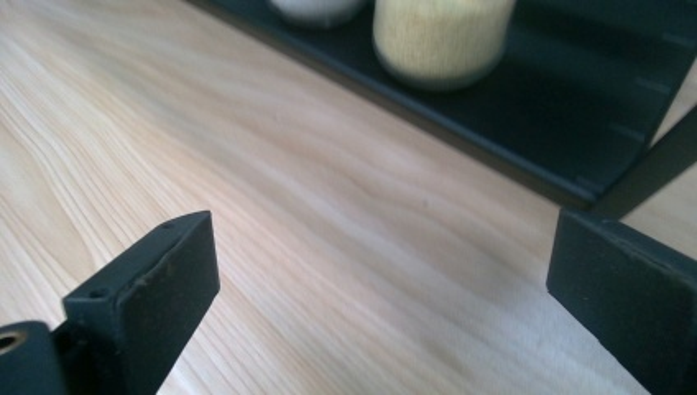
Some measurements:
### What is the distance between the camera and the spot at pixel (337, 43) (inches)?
The spot at pixel (337, 43) is at a depth of 8.5 inches.

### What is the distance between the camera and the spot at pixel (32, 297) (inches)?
The spot at pixel (32, 297) is at a depth of 5.9 inches.

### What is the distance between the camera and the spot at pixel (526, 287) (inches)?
The spot at pixel (526, 287) is at a depth of 6.0 inches.

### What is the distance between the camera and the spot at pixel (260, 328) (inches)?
The spot at pixel (260, 328) is at a depth of 5.8 inches.

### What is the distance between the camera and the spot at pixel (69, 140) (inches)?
The spot at pixel (69, 140) is at a depth of 7.7 inches.

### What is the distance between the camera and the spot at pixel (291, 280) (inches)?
The spot at pixel (291, 280) is at a depth of 6.1 inches.

